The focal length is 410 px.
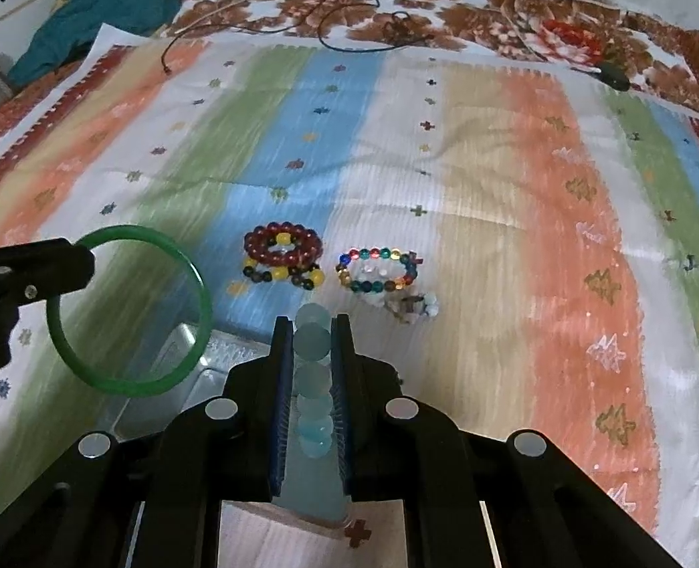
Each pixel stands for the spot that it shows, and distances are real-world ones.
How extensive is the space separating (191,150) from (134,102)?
20.7cm

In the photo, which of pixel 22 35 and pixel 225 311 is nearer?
pixel 225 311

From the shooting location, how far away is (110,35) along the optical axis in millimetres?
668

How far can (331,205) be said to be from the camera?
0.40 meters

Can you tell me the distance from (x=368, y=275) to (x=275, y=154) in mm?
207

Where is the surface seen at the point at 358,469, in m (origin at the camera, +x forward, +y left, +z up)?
(0.070, -0.002, -0.034)

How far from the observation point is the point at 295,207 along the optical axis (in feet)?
1.32

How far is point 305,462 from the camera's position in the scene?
0.25 metres

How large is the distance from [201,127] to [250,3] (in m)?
0.50

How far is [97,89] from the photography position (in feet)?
1.94

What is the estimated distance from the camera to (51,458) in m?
0.24

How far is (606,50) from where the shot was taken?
24.55 inches

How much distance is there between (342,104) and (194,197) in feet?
0.80

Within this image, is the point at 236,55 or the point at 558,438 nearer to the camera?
the point at 558,438

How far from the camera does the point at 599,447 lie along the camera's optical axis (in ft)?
0.83

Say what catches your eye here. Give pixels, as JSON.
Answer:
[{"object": "pale blue bead bracelet", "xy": [313, 379]}, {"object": "bangle", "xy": [132, 383]}, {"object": "clear box", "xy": [168, 404]}]

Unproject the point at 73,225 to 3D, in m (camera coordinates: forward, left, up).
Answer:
(0.388, 0.311, 0.059)

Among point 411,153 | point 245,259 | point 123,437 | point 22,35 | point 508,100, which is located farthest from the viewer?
point 22,35
